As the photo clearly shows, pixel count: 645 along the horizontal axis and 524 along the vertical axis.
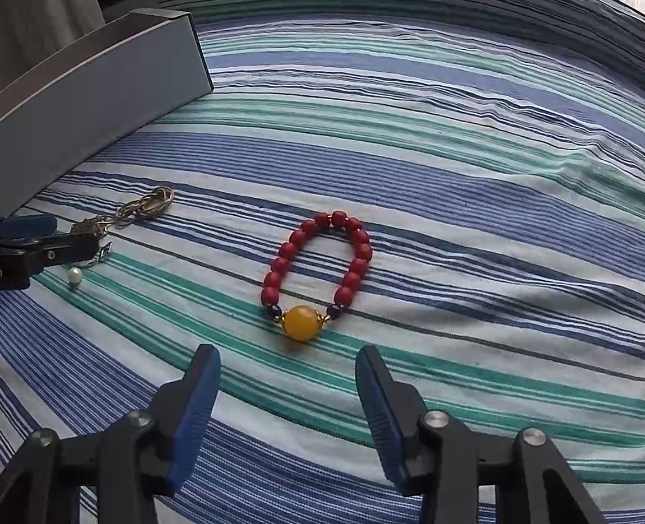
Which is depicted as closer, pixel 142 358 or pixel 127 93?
pixel 142 358

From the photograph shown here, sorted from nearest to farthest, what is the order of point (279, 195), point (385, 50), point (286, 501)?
point (286, 501) < point (279, 195) < point (385, 50)

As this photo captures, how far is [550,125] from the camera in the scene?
0.837 ft

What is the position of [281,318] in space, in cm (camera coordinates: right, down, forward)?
(-2.0, 2.8, 17.0)

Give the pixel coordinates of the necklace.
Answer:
(123, 214)

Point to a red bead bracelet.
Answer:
(320, 265)

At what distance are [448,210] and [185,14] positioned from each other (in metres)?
0.30

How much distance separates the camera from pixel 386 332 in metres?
0.16

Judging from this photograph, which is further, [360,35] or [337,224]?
[360,35]

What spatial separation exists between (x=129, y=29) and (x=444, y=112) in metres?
0.53

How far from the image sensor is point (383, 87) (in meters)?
0.30

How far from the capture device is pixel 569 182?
207mm

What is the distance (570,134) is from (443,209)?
187 millimetres

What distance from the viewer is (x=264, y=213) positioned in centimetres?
21.4

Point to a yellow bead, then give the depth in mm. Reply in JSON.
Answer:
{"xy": [301, 322], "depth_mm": 155}

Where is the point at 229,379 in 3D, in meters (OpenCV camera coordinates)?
(-0.043, 0.056, 0.153)

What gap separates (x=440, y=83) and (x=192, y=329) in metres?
0.32

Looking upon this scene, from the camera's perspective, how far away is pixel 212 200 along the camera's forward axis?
0.746ft

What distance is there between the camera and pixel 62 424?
137mm

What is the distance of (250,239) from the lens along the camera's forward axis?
0.668 feet
